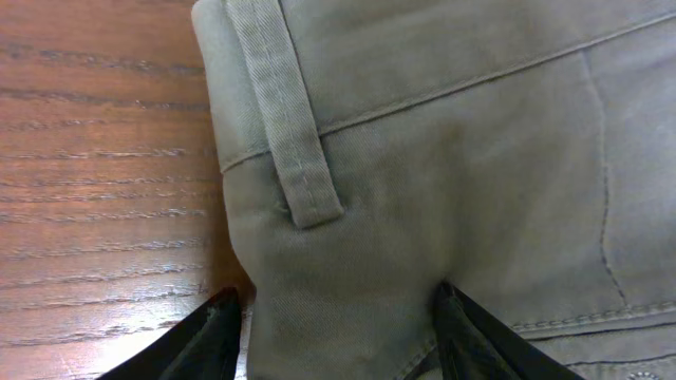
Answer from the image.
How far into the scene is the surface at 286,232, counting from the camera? roughly 94 millimetres
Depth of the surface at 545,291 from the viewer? roughly 113 millimetres
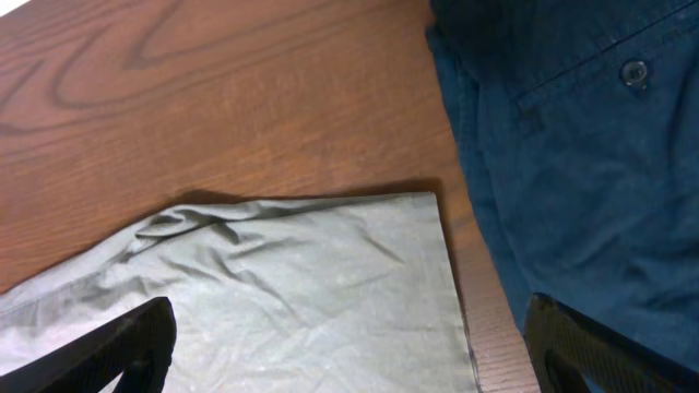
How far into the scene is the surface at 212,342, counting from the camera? roughly 326 millimetres
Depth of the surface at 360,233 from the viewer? roughly 288 millimetres
